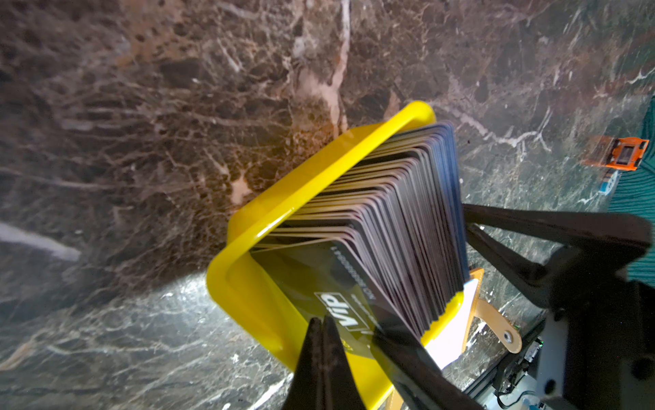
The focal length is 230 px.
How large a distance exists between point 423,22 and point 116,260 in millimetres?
175

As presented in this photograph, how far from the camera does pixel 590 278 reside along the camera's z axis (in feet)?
0.388

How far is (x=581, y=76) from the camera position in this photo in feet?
0.765

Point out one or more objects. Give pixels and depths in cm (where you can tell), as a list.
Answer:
- credit cards (396, 213): 8.0 cm
- bright yellow tray (248, 284)

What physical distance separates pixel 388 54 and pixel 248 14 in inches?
2.74

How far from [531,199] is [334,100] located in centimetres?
27.8

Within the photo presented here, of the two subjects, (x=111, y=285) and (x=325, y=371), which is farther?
(x=111, y=285)

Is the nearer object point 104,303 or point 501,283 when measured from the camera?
point 104,303

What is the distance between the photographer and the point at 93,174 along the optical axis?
0.249 feet

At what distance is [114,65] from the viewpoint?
0.234 ft

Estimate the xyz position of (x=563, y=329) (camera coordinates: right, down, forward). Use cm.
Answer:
(13.0, 6.6, 12.3)

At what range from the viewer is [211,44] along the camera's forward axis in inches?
3.21

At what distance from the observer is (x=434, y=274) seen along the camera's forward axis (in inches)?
3.99

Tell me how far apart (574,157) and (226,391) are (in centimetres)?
42.9

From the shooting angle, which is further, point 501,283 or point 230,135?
point 501,283

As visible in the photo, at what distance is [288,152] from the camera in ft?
0.349

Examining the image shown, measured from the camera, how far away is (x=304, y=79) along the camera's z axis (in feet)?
0.330

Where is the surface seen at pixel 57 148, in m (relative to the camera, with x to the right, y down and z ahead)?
(-0.081, -0.014, 0.070)
